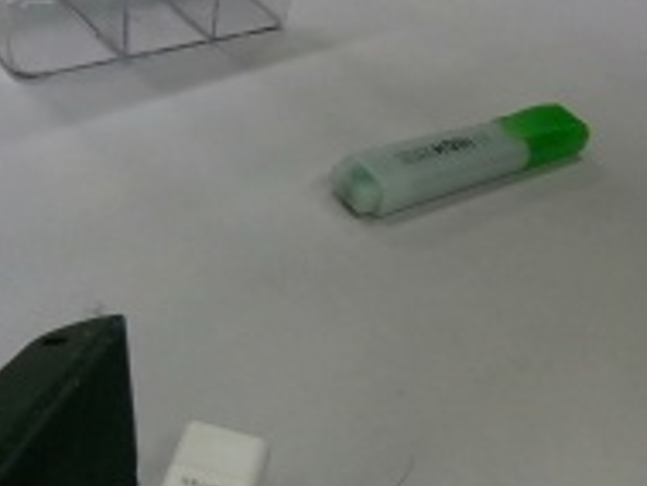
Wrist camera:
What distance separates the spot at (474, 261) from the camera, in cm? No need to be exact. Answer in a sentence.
It's about 25cm away.
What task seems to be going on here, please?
Possibly reaching for a desk item
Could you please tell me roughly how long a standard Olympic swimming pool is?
50 metres
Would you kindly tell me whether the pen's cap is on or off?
The cap appears to be on.
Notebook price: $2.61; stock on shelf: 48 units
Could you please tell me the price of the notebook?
The notebook's price is $2.61.
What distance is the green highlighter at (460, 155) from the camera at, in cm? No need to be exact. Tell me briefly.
28cm.
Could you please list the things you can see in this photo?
There is a highlighter, a clear plastic container, a small white object and a dark gripper-like part on a pale surface.
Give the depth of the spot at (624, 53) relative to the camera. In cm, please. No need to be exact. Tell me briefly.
Estimated at 41cm.
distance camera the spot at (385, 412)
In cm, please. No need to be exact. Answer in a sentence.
It's 20cm away.
